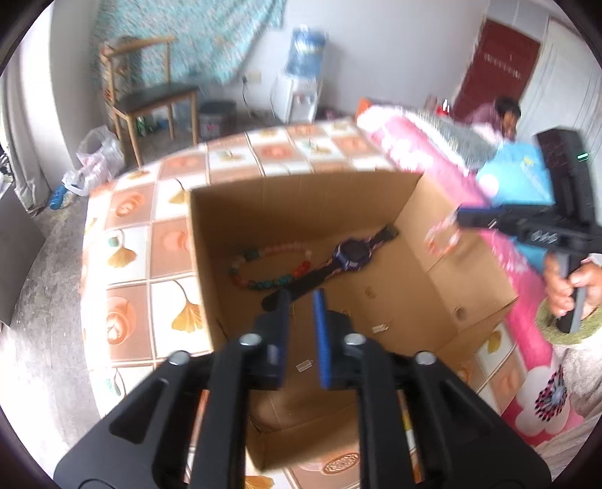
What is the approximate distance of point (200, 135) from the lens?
121.8cm

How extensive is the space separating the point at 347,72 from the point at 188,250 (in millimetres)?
2006

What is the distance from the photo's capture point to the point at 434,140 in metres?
0.576

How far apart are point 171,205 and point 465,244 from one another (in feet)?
1.369

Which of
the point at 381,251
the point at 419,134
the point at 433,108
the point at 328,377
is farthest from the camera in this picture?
the point at 433,108

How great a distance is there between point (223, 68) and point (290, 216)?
1.596 m

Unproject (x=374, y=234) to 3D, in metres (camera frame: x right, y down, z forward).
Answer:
(0.108, -0.007, 0.339)

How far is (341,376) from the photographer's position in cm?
6.4

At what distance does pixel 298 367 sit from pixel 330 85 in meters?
2.043

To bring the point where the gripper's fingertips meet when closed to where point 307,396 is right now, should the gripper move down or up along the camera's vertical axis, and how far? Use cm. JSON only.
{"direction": "down", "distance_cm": 12.0}

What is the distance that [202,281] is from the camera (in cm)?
14.2

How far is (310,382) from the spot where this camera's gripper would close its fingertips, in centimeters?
12.8

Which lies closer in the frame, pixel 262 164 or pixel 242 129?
pixel 262 164

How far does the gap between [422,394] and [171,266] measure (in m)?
0.283

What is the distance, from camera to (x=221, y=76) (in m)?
1.251

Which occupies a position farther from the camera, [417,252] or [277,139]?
[277,139]

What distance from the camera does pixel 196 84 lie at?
120.7 centimetres

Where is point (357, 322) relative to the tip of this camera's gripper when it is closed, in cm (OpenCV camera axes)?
(6.3, 6.1, 11.9)

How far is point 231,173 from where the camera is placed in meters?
0.378

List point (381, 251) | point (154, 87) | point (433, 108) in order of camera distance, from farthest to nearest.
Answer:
point (433, 108) > point (154, 87) > point (381, 251)

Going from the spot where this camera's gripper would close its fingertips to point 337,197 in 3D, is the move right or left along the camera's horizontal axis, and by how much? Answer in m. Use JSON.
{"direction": "right", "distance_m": 0.041}

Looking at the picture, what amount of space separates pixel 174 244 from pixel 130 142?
1.443m

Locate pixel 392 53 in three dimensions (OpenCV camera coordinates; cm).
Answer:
(81.5, -168.7, 148.0)

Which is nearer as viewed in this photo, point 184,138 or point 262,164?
point 262,164

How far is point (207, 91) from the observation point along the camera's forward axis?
51.87 inches

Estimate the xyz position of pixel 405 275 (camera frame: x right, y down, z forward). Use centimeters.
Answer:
(14.7, 5.1, 30.4)

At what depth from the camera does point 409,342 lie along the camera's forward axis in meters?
0.240
